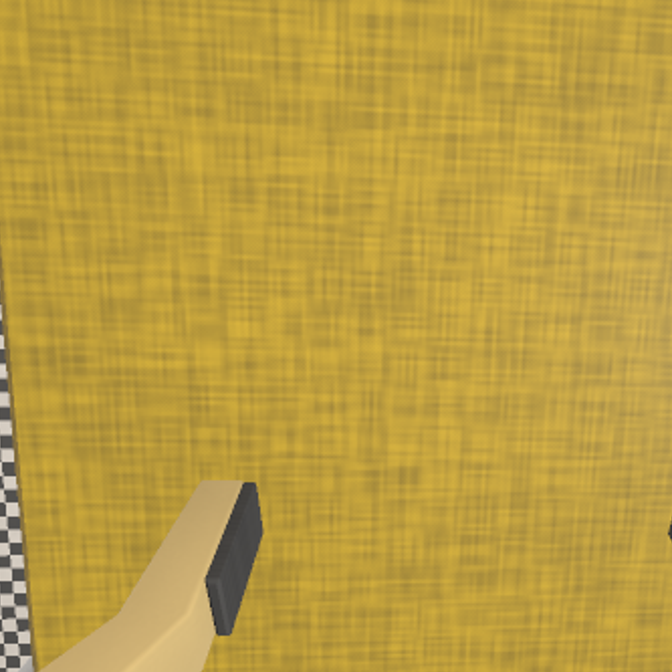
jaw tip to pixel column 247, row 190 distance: 6.6 cm
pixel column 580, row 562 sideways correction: right 2.4 cm
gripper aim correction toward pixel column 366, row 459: left 1.8 cm, then up 0.0 cm
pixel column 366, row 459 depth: 11.1 cm
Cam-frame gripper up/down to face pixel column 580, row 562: down
